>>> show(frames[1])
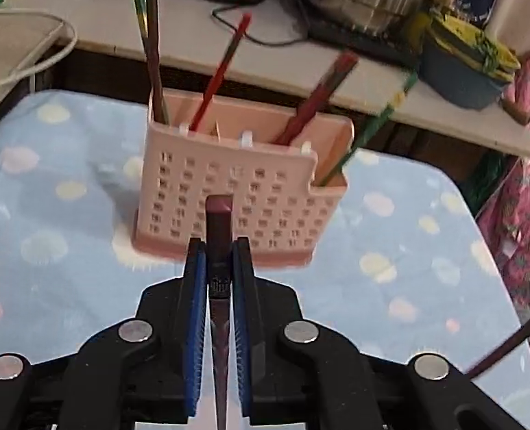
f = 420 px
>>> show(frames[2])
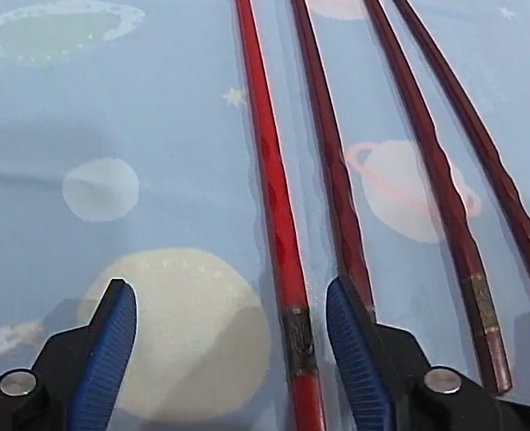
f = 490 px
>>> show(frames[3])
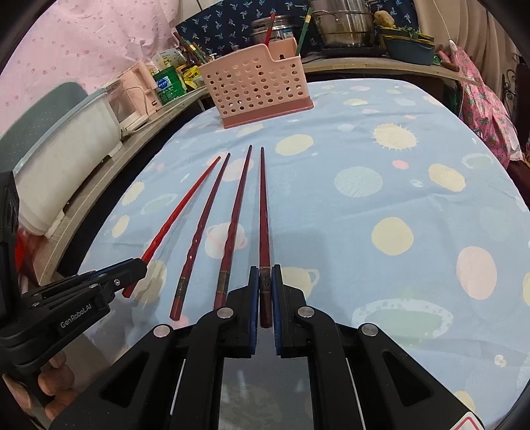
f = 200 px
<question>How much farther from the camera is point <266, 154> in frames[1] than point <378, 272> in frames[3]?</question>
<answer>19.8 centimetres</answer>
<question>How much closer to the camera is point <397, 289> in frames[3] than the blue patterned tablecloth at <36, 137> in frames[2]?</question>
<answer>4.2 centimetres</answer>
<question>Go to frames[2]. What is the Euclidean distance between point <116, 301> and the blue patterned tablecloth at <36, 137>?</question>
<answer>About 7.8 centimetres</answer>
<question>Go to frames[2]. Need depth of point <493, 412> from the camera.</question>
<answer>About 7.3 centimetres</answer>
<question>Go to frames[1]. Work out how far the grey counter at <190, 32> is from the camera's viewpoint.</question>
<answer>About 70.0 centimetres</answer>
